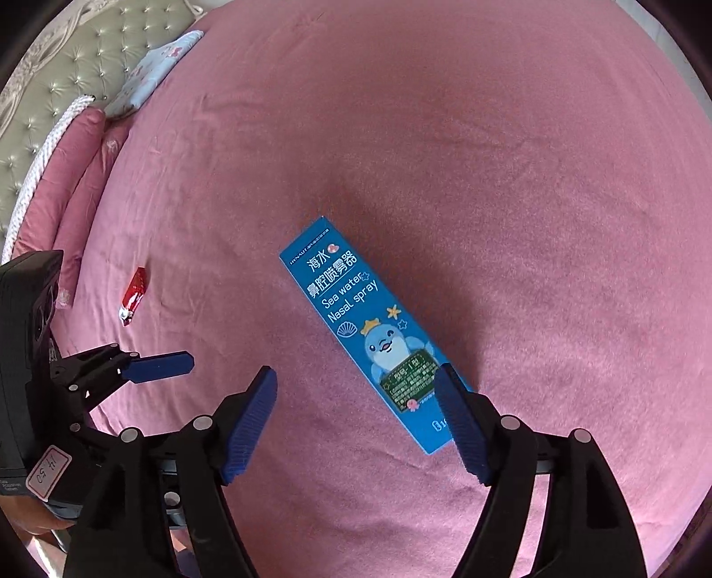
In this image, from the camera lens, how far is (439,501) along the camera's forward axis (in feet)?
0.538

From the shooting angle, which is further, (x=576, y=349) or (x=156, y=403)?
(x=156, y=403)

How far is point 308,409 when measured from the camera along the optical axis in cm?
21.0

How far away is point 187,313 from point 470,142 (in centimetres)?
34.5

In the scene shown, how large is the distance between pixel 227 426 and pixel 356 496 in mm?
171

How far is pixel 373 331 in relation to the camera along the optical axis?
0.518ft

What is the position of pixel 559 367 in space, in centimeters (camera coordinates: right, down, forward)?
(14.8, 4.9, 15.2)

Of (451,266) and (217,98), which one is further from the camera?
(217,98)

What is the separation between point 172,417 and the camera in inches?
10.65

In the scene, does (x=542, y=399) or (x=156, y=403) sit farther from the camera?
(x=156, y=403)

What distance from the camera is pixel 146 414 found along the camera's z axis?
0.962 ft

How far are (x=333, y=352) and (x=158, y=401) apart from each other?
0.285m

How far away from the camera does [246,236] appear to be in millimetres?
258

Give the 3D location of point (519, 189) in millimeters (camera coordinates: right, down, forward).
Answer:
(133, -89, 178)

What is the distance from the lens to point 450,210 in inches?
7.69

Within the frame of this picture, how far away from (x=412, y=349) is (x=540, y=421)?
12.0 centimetres

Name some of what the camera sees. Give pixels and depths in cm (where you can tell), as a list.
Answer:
- pink pillow [75,178]
- light blue pillow [155,71]
- pink bed cover [489,155]: 18.9 cm
- padded headboard [66,58]

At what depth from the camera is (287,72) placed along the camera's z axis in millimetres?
292
